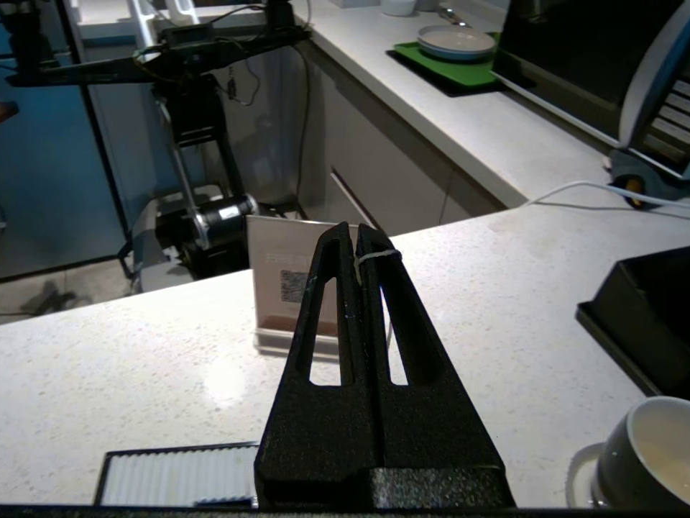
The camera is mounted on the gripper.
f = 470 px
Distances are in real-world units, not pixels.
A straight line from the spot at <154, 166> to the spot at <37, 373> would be 137.4 centimetres long.
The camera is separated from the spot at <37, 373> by 44.8 centimetres.
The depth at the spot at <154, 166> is 168.4 centimetres.
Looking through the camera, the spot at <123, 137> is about 158.1 centimetres away.
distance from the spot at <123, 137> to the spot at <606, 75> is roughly 143.1 centimetres
